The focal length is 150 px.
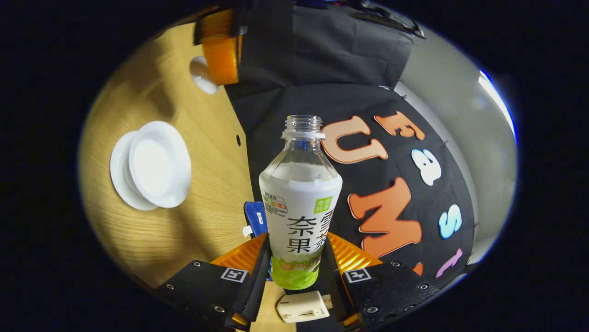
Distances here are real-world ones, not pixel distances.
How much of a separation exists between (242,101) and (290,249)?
0.989 metres

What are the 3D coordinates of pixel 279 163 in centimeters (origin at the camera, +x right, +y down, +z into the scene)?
(-1.0, -0.5, 9.2)

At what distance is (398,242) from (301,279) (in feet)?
1.717

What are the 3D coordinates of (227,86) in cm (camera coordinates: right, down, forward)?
(-42.7, -58.6, 70.8)

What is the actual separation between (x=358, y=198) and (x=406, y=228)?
10.57 inches

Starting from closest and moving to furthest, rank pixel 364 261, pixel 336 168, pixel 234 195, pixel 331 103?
pixel 364 261 < pixel 234 195 < pixel 336 168 < pixel 331 103

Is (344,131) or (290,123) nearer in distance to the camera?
(290,123)

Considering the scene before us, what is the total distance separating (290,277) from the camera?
0.108 m

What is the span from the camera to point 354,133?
67.5 centimetres

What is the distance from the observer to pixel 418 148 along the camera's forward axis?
0.643 metres

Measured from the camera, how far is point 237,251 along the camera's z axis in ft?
0.312

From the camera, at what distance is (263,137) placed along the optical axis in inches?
29.17

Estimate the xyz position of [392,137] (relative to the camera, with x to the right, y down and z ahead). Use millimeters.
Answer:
(534, -204, 672)

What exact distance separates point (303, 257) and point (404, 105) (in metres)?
1.397

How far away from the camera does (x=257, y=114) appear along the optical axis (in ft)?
2.680

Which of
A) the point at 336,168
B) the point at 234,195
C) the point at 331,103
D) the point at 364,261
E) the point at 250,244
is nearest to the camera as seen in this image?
the point at 364,261

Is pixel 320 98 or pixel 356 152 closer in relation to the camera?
pixel 356 152

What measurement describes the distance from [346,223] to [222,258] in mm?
478

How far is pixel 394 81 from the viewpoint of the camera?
987mm

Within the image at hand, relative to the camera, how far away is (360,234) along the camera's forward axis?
0.444 meters

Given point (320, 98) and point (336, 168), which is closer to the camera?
point (336, 168)

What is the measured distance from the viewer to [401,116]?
31.00 inches

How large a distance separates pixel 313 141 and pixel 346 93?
954 millimetres
